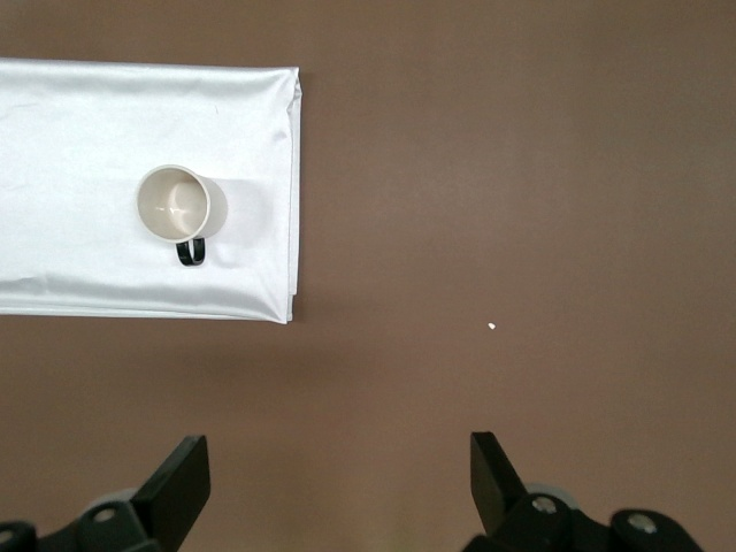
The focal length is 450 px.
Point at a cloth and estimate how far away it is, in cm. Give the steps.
Location: (85, 127)
Opposite edges: (144, 316), (152, 65)
Size in pixels = √((152 − 144)² + (316 − 65)²) = 251 px
Real size ≈ 34.4 cm
Depth = focal length × real size / size in pixels = 450 × 34.4 / 251 = 61.7 cm
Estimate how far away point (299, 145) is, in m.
0.610
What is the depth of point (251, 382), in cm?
64.4
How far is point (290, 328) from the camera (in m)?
0.636
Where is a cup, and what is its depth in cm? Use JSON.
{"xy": [182, 206], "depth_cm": 61.9}
